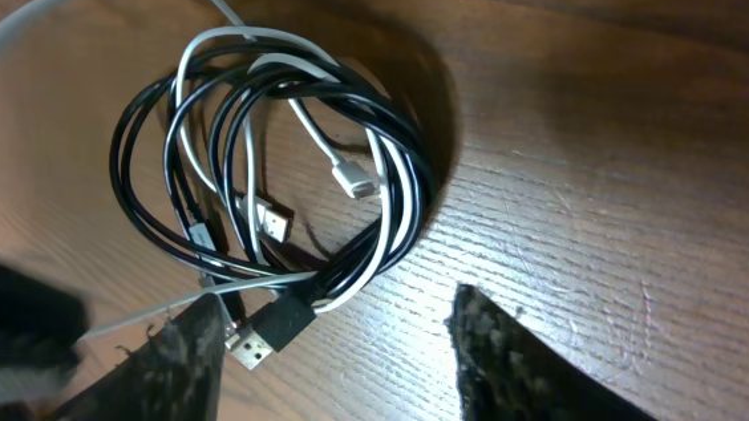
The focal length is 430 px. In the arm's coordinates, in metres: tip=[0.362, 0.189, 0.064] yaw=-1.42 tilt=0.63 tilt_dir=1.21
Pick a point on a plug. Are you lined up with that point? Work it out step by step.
Plug: pixel (274, 326)
Going straight down, the gripper lands at: (438, 255)
Offset right in the image ≈ -0.051 m
Offset up in the image ≈ -0.029 m
Image right, in the arm's axes = (cos(yaw), sin(yaw)) = (cos(-1.42), sin(-1.42)) = (0.150, -0.989)
Image up, in the arm's axes = (-sin(yaw), cos(yaw)) = (0.989, 0.150)
Move = offset right * image right + offset up * image up = -0.051 * (0.150, -0.989) + (-0.029) * (0.989, 0.150) = (-0.036, 0.046) m
Target = tip + move = (0.362, 0.189) + (-0.036, 0.046) = (0.326, 0.235) m
Distance to move = sqrt((-0.036)^2 + 0.046^2) = 0.058 m
Lined up (within 0.02 m)? 0.058 >= 0.02, so no
